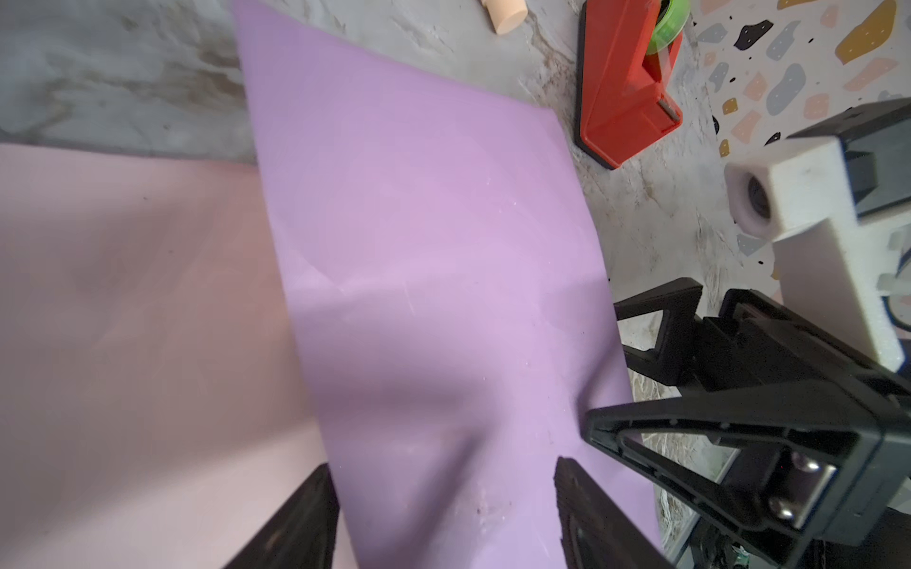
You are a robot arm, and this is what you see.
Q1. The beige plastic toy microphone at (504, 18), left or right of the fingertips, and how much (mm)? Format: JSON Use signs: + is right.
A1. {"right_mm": 44}

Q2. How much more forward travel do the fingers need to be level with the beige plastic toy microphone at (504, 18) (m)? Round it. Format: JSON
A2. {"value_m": 0.23}

